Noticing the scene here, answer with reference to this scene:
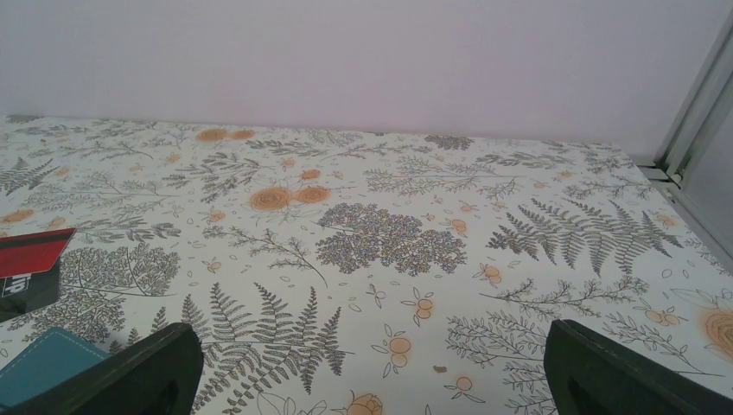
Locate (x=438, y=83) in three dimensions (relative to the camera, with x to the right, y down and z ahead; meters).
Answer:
(0.083, -0.149, 0.433)

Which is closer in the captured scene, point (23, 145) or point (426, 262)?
point (426, 262)

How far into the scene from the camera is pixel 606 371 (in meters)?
0.073

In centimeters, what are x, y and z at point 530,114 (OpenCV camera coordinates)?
(19.4, -11.5, 44.1)

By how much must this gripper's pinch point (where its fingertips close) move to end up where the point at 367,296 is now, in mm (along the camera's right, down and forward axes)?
(-2, 26, 166)

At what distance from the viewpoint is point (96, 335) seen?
9.36 inches

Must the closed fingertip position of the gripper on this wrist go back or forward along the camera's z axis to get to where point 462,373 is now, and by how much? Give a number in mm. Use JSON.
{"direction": "forward", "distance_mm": 118}

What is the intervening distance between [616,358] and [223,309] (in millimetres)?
238

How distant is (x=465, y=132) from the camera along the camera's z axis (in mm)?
467

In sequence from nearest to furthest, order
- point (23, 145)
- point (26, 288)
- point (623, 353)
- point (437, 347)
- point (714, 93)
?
point (623, 353)
point (437, 347)
point (26, 288)
point (714, 93)
point (23, 145)

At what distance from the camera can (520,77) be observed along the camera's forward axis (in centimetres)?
41.6

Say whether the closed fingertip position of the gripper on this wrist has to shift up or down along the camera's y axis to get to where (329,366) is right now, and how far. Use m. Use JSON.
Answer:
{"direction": "down", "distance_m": 0.058}

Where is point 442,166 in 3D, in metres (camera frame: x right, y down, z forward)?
(0.081, -0.048, 0.404)

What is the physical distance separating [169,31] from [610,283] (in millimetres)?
522

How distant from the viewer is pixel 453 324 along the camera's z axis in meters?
0.241

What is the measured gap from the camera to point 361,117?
473 millimetres

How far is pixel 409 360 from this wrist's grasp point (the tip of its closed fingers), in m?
0.139

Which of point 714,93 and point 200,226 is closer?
point 200,226

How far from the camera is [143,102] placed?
50.4 centimetres

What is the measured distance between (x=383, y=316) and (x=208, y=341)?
11.2 cm

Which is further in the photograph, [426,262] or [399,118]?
[399,118]

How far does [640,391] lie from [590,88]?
43.7cm

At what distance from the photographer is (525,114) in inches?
17.39

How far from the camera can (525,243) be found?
302 millimetres

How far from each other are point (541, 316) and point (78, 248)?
364 mm

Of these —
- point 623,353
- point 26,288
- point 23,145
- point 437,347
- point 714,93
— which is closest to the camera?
point 623,353

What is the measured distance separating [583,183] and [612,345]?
34.4cm
